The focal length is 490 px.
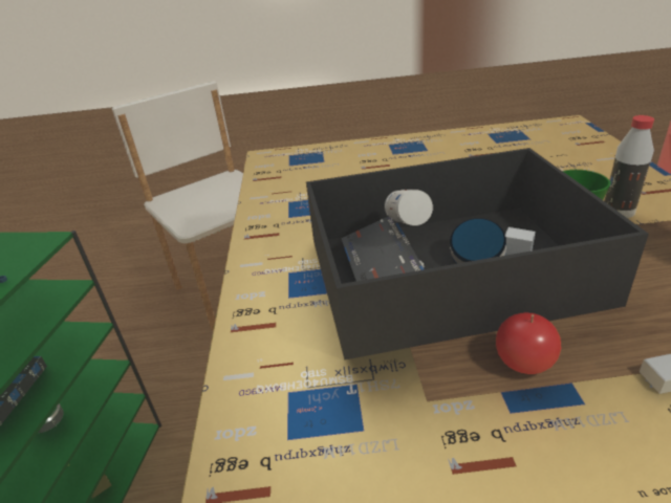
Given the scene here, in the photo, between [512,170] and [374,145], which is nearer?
[512,170]

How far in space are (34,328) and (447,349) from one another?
994mm

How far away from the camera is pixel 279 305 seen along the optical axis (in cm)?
74.9

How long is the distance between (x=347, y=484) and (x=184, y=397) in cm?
137.4

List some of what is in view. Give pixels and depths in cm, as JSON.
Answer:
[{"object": "block", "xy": [519, 241], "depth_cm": 77.1}, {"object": "bottle", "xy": [631, 167], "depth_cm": 81.9}, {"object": "can", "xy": [477, 241], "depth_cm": 75.9}]

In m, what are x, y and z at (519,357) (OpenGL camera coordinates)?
(0.213, -0.123, -0.568)

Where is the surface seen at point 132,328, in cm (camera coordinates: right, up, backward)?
(-85.4, -32.5, -206.5)

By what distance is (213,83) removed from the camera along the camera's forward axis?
1.99 m

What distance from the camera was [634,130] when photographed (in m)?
0.80

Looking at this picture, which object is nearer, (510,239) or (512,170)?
(510,239)

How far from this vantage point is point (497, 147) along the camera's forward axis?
1.17 meters

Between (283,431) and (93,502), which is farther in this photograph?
(93,502)

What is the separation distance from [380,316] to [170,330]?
1620 millimetres

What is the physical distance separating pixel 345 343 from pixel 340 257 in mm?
236

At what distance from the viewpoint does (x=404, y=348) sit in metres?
0.65

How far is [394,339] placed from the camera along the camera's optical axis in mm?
639

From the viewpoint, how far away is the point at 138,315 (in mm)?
2131

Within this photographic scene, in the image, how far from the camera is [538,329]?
0.57 m
